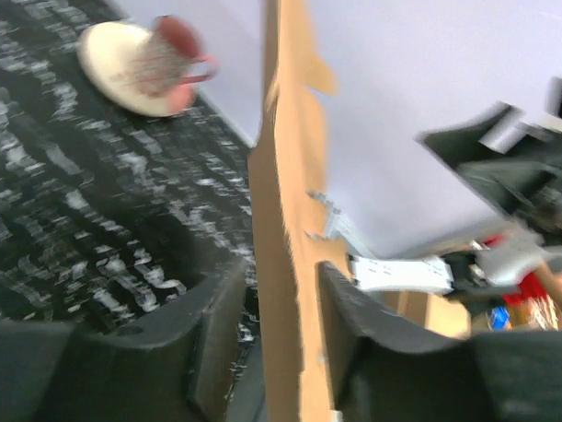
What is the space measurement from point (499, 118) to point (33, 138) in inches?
24.71

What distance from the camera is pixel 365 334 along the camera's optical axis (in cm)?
6.9

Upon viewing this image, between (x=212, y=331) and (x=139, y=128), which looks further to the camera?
(x=139, y=128)

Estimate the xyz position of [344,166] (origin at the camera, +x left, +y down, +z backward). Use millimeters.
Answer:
(-155, -109, -879)

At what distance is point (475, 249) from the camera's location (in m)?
0.695

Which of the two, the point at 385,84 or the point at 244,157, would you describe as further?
the point at 244,157

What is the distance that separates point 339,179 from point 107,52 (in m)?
0.570

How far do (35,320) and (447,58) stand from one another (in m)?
0.773

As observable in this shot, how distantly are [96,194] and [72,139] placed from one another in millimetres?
97

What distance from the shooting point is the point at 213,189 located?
27.90 inches

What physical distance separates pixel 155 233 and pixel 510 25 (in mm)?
690

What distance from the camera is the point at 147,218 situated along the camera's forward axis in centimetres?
58.8

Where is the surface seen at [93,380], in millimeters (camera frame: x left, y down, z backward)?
(22, 20, -41)

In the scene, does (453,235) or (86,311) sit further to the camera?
(453,235)

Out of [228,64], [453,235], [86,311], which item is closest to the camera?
[86,311]

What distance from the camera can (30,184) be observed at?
1.610ft

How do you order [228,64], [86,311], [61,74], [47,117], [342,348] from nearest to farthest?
[342,348] → [86,311] → [47,117] → [61,74] → [228,64]

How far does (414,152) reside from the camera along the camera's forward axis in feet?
2.628

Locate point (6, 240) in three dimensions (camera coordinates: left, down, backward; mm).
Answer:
(343, 36, -445)

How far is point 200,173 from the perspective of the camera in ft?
2.304

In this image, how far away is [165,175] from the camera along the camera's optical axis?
645 millimetres

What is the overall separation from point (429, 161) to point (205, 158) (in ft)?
1.609

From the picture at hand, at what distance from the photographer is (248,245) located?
709 mm
